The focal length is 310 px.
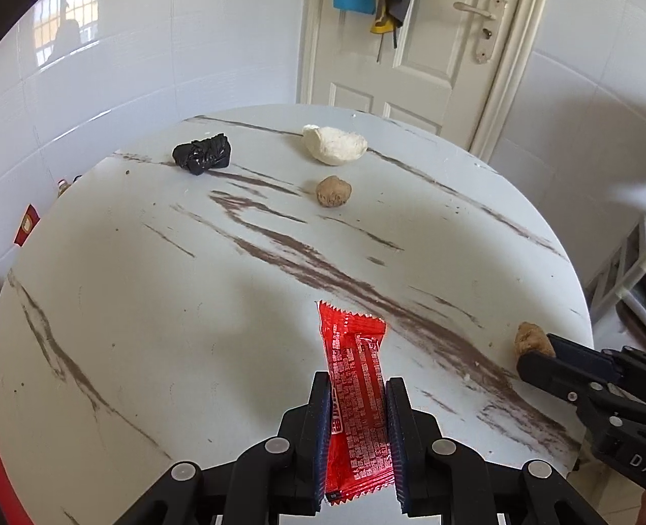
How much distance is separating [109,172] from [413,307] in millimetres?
386

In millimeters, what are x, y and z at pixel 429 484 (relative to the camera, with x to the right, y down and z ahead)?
(25, 54, 62)

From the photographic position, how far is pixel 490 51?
67.9 cm

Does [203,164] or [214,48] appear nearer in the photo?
[203,164]

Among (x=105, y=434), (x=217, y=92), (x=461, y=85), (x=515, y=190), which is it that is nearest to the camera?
(x=105, y=434)

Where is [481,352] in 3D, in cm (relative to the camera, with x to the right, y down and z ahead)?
(10.3, 5.8, 18.4)

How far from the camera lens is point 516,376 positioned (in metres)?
0.172

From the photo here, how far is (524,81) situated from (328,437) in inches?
37.95

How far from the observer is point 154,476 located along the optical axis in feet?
0.409

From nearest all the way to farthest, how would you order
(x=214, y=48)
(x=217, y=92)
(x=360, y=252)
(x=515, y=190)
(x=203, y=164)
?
(x=360, y=252), (x=203, y=164), (x=515, y=190), (x=214, y=48), (x=217, y=92)

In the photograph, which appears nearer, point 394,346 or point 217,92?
point 394,346

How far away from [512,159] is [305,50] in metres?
1.044

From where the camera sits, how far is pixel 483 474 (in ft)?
0.187

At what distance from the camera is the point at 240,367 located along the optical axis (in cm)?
17.4

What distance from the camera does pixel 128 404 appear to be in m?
0.151

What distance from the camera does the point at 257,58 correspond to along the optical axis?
3.930ft

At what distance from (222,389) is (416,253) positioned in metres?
0.171

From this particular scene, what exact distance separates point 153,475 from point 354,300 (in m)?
0.167

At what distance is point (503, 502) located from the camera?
5.3 cm

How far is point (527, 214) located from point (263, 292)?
0.954 feet

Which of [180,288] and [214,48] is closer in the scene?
[180,288]

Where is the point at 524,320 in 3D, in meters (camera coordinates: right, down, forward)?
(0.151, 0.040, 0.203)

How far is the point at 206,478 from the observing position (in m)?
0.067
